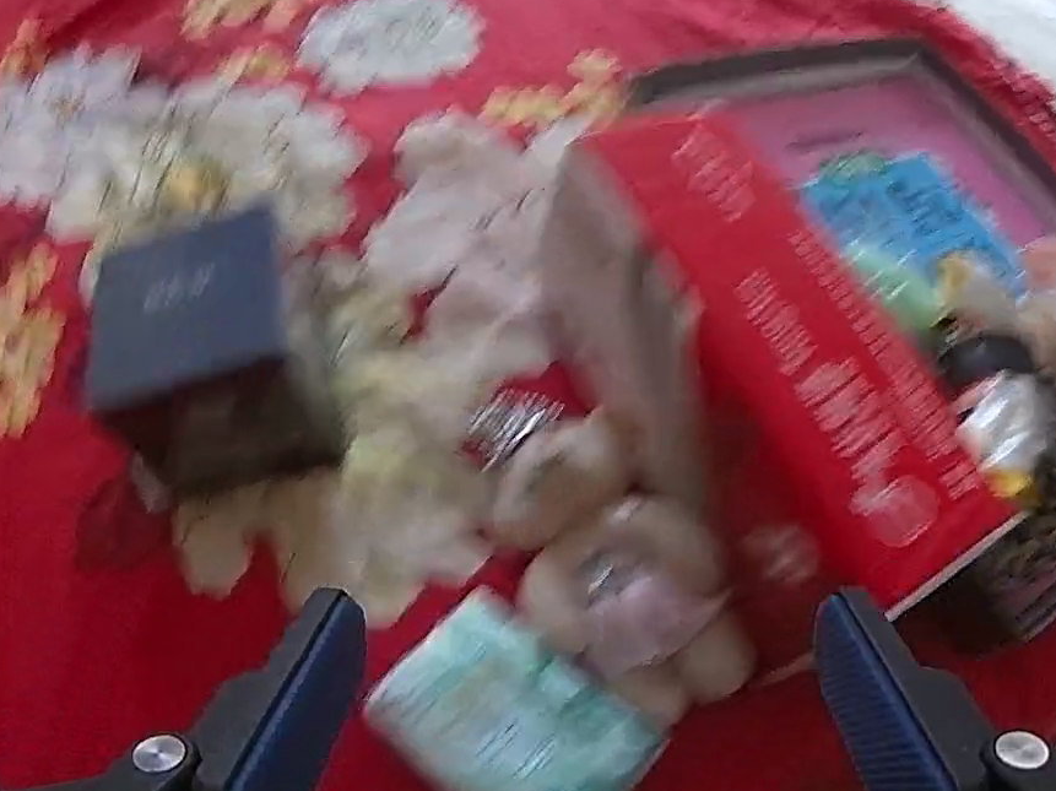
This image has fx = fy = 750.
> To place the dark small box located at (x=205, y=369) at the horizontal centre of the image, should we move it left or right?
right
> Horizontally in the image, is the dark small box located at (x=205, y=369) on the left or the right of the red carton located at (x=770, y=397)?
left
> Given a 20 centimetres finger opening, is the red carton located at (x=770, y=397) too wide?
no
